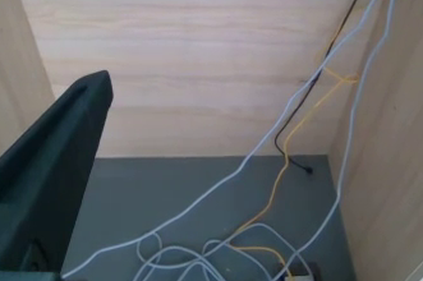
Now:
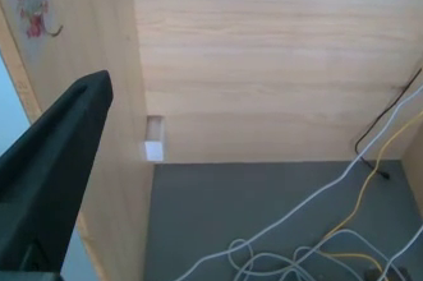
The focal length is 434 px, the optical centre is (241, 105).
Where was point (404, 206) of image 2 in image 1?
[324, 201]
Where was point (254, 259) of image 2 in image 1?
[162, 252]
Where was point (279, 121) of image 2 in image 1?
[193, 114]
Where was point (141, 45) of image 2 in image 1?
[36, 36]
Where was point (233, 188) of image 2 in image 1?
[152, 180]
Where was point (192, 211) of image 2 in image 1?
[107, 202]
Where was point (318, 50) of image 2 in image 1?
[216, 42]
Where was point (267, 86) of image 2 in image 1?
[173, 78]
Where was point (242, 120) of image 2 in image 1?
[155, 113]
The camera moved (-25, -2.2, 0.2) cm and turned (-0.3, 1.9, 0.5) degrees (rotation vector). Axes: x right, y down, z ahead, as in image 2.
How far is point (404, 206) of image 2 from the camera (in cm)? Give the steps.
Match in image 1: (324, 201)
Lens distortion: small
Corrected for the turn = (324, 201) rotated by (0.3, -1.9, -0.5) degrees = (310, 197)
Parallax in x = 310 - 404 = -94 px
Pixels from centre = 310 - 241 = 69 px
Depth = (focal length · move right - pixels from centre · move ahead) / parallax = (434 · (-25) - 69 · 0.2) / (-94) = (-10850 - 13.8) / (-94) = -10863.8 / (-94) = 115.6 cm
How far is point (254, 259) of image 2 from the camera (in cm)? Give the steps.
Match in image 1: (162, 252)
Lens distortion: small
Corrected for the turn = (162, 252) rotated by (0.3, -1.9, -0.5) degrees = (148, 251)
Parallax in x = 148 - 254 = -106 px
Pixels from centre = 148 - 241 = -93 px
Depth = (focal length · move right - pixels from centre · move ahead) / parallax = (434 · (-25) - (-93) · 0.2) / (-106) = (-10850 - (-18.6)) / (-106) = -10831.4 / (-106) = 102.2 cm
